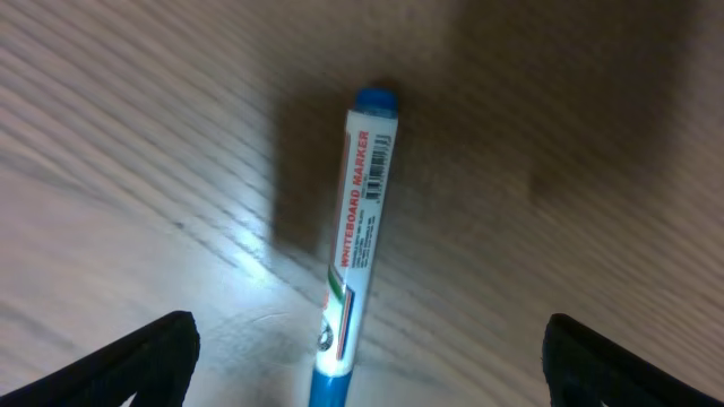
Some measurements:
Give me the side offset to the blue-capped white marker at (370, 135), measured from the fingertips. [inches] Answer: right by 0.1 inches
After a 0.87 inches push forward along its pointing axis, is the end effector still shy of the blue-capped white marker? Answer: yes
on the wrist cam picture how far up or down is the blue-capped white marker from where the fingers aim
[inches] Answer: up by 1.6 inches
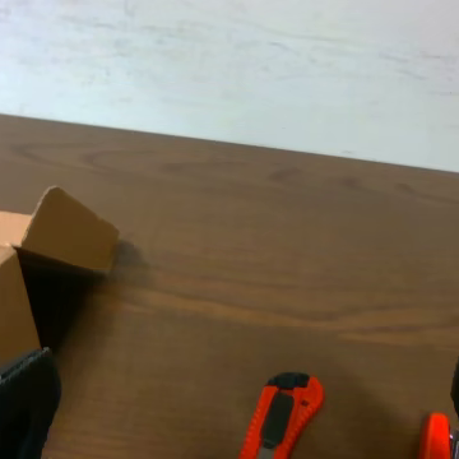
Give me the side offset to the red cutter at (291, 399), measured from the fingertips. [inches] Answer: right by 0.9 inches
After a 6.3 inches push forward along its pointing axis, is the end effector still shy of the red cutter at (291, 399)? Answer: no
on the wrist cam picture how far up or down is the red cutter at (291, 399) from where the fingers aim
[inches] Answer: down by 5.1 inches
